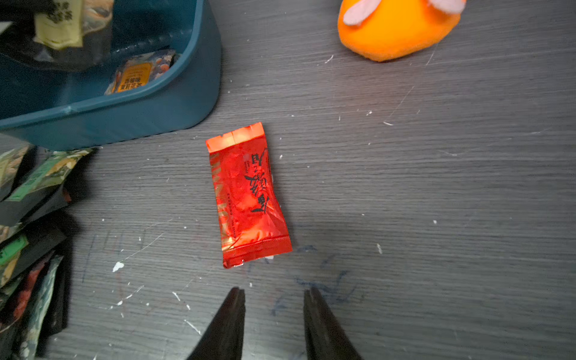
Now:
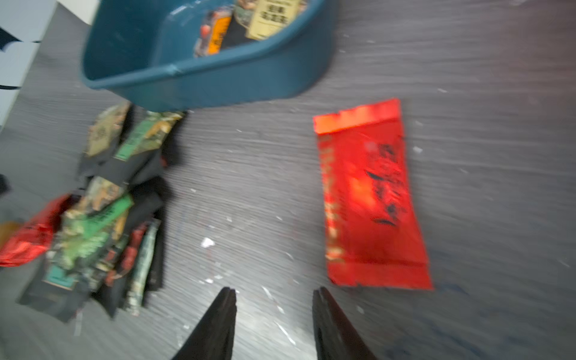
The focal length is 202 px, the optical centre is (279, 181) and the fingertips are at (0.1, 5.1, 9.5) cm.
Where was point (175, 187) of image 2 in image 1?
[83, 220]
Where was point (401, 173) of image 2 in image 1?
[264, 172]
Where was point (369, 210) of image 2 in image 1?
[248, 203]
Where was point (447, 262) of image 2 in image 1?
[303, 230]
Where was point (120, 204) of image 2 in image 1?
[11, 247]
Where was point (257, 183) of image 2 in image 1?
[165, 201]
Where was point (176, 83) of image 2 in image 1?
[78, 121]
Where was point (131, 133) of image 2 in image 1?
[31, 174]
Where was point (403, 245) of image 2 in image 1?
[271, 225]
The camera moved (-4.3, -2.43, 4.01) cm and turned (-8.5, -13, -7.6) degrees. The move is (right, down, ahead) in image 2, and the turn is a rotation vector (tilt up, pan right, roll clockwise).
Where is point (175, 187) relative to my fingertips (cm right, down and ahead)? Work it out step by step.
In image 1: (83, 220)
Lens distortion: small, but non-square pixels can throw off triangulation
Depth ≈ 20.0 cm
Right of the camera = (x - centre x) × depth / focal length = (175 - 279) × 20.0 / 202 = -10.3 cm
Down from the camera = (y - centre y) × depth / focal length = (187 - 181) × 20.0 / 202 = 0.6 cm
From the fingertips = (right, down, depth) - fingertips = (-10.3, 0.6, 20.0) - (0.1, 5.1, 9.5) = (-10.4, -4.5, 10.5) cm
Between the fingers? no
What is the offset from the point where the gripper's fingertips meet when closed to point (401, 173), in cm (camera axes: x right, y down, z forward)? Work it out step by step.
In image 1: (264, 172)
Lens distortion: small
Corrected for the turn = (264, 172) rotated by (8.5, 13, 7.6) degrees = (314, 142)
Parallax in x = 314 - 401 = -87 px
Pixels from centre = 314 - 279 = 35 px
Depth = (focal length × move right - pixels from centre × move ahead) / parallax = (202 × (-4.3) - 35 × 4.01) / (-87) = (-868.6 - 140.35) / (-87) = -1008.95 / (-87) = 11.6 cm
Right of the camera = (x - centre x) × depth / focal length = (401 - 279) × 11.6 / 202 = 7.0 cm
Down from the camera = (y - centre y) × depth / focal length = (173 - 181) × 11.6 / 202 = -0.5 cm
From the fingertips = (right, down, depth) - fingertips = (7.0, -0.5, 11.6) - (0.1, 5.1, 9.5) = (6.9, -5.6, 2.1) cm
Between the fingers? no
